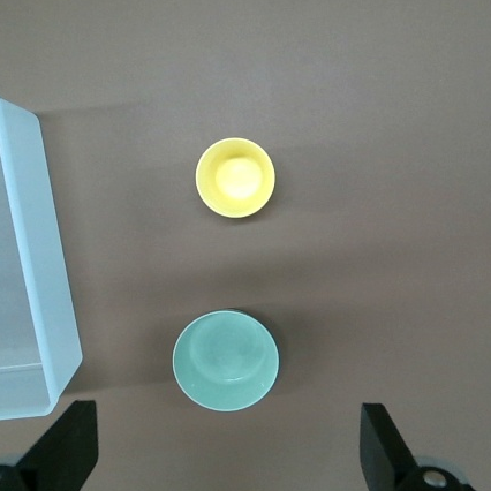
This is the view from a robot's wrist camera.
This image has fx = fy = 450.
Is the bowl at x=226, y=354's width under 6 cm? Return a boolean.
False
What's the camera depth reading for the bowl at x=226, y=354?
54.9 cm.
